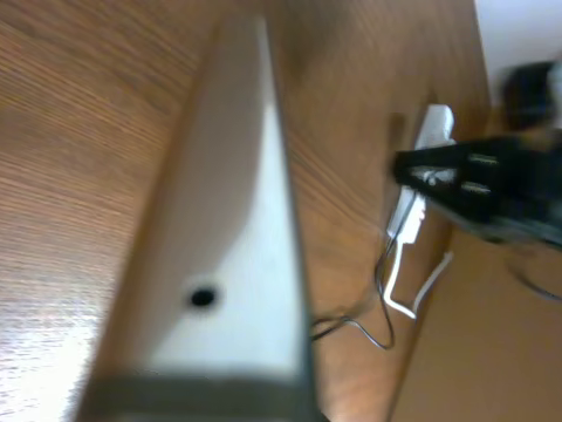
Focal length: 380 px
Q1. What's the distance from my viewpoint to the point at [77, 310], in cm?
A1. It's roughly 20 cm from the lens.

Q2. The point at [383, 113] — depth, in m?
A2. 0.47 m or so.

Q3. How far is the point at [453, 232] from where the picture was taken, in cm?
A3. Its depth is about 92 cm.

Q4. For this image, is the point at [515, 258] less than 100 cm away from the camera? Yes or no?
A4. Yes

